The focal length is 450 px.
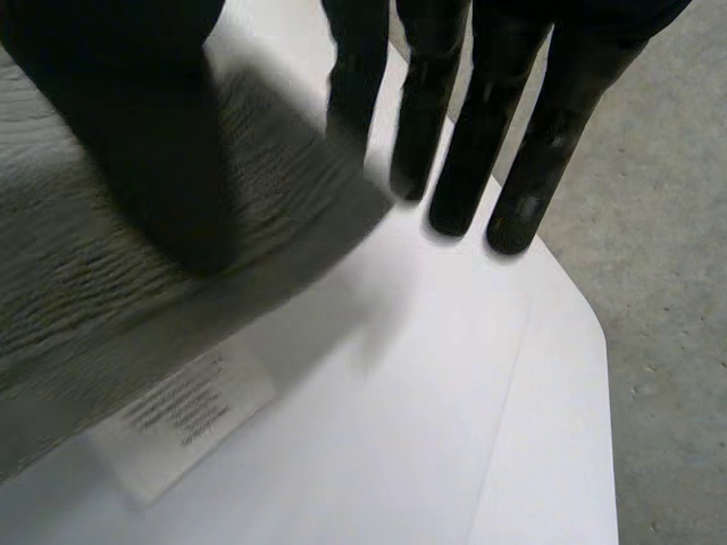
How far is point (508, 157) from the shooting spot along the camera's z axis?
527 mm

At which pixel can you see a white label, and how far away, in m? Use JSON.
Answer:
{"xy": [182, 426], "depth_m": 0.132}

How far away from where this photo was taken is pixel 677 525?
61.0 centimetres

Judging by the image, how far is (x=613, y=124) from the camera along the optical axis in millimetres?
472

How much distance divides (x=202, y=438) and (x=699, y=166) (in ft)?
1.745

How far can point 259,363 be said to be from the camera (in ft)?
0.526

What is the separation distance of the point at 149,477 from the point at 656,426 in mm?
648

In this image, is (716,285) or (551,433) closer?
(551,433)

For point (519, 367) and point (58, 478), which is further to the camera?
point (519, 367)

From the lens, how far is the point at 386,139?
378 millimetres

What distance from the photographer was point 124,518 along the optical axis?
111 millimetres

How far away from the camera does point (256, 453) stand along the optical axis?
14.4 centimetres

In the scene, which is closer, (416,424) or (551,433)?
(416,424)

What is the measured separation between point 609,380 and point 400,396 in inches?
19.03

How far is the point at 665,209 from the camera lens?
48.1 cm

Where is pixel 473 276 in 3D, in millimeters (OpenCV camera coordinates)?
(84, 6, 333)

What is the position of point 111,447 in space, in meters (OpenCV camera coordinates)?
(-0.065, 0.047, 0.116)

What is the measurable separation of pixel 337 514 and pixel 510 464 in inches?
5.20
